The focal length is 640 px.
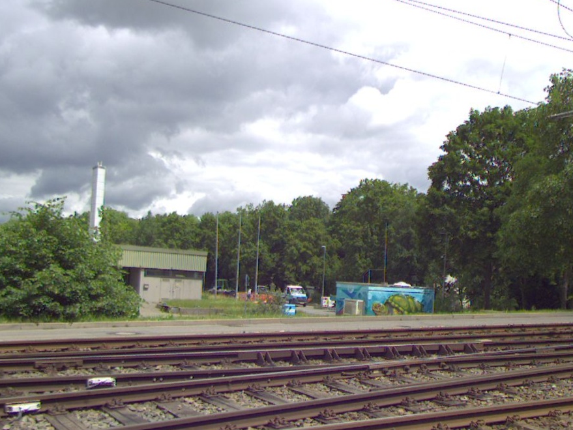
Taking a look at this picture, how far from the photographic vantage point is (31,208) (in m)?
16.6

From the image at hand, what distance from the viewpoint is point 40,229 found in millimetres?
16376

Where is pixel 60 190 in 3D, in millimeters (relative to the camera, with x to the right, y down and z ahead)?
(-6025, -598, 17224)

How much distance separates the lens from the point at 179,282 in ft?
182

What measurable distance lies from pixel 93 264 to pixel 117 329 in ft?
11.8

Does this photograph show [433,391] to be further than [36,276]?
No

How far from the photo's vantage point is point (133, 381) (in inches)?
265

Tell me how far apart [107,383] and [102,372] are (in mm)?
137

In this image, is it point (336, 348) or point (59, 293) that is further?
point (59, 293)

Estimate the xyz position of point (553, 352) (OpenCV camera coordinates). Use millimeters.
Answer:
(4553, 2249, 10799)

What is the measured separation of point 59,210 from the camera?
16937 millimetres

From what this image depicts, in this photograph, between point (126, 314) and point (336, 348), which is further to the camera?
point (126, 314)

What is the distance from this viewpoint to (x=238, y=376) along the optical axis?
7.60m

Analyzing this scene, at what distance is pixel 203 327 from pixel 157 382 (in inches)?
305

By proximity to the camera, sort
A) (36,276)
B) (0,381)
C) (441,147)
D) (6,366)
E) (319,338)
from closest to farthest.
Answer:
(0,381) < (6,366) < (319,338) < (36,276) < (441,147)

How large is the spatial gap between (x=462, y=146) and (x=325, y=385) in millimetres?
35401

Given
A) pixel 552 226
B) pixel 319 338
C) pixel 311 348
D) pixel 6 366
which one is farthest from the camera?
pixel 552 226

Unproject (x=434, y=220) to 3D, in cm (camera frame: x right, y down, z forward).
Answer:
(928, 38, 4030)

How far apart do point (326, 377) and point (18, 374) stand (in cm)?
393

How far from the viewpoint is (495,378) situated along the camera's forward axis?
8.19 meters

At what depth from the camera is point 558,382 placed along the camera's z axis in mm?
8521

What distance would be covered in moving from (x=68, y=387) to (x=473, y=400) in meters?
4.58

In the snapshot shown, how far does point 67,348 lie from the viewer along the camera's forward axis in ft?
29.9
